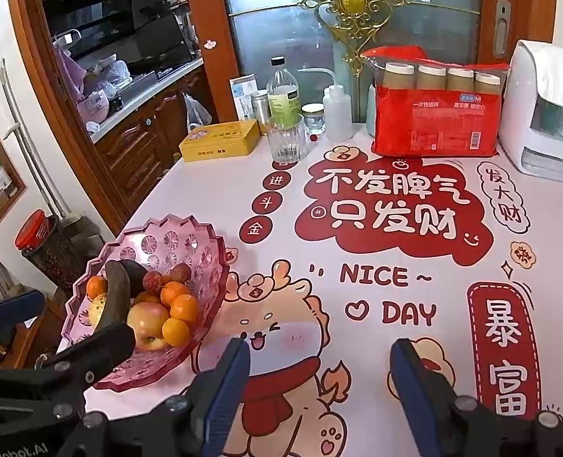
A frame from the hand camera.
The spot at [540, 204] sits four hundred twenty millimetres from the camera.
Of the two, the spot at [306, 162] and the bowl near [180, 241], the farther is the spot at [306, 162].
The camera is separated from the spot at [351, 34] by five hundred ninety millimetres.
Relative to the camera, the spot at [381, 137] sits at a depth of five hundred sixty-one millimetres.
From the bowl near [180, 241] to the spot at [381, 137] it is four hundred twenty-one millimetres.
